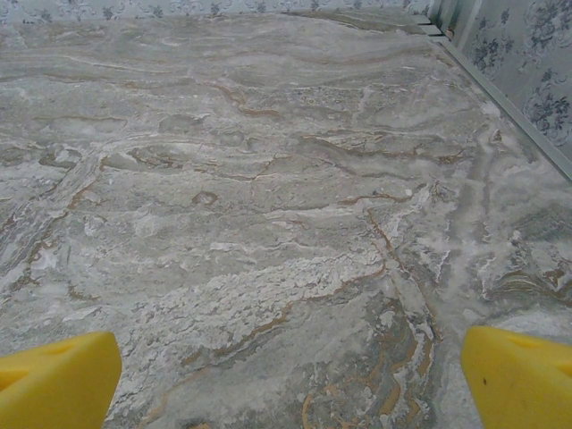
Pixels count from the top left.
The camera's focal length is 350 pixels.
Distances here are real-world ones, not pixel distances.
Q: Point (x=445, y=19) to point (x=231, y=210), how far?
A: 39.8 centimetres
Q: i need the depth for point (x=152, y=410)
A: 13.7 centimetres
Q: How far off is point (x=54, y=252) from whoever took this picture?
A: 18.2 centimetres
